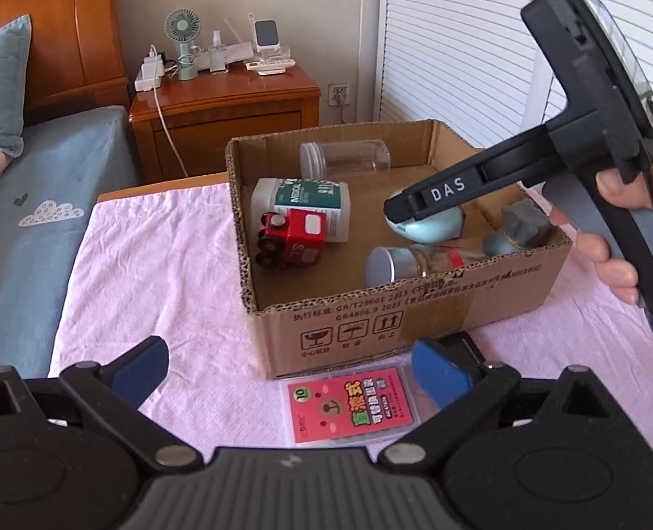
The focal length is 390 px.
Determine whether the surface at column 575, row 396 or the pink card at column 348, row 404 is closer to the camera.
surface at column 575, row 396
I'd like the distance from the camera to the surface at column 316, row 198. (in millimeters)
323
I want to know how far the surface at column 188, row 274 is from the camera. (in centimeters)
33.8
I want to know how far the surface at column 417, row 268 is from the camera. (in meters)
0.253
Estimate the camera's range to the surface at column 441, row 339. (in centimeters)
28.7
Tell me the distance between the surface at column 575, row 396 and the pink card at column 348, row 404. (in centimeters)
18.2
